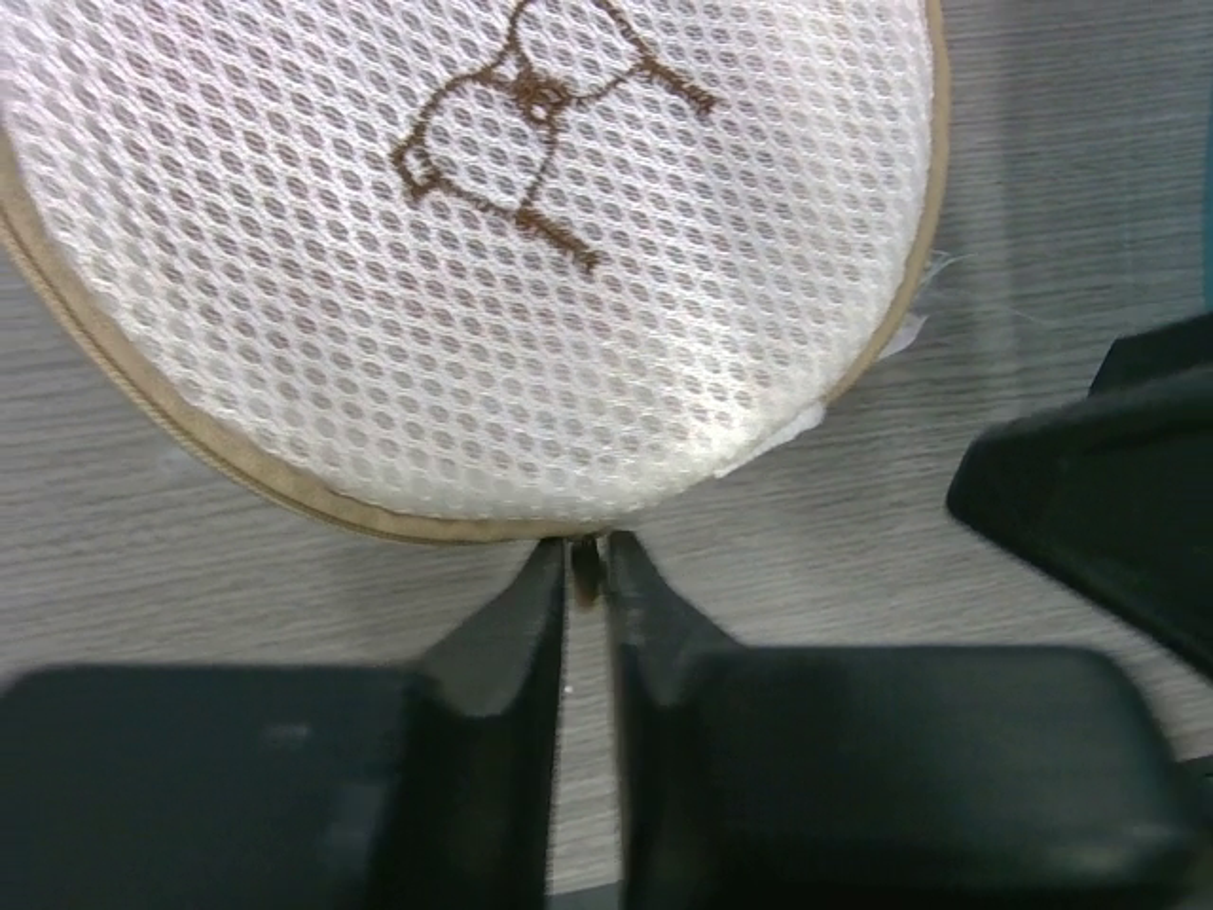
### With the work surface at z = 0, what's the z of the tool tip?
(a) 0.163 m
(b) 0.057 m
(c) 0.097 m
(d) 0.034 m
(b)

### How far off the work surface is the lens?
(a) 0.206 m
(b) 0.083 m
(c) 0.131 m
(a)

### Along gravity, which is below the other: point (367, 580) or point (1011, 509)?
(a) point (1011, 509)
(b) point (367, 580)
(b)

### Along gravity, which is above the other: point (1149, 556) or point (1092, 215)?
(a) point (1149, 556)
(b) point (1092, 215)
(a)

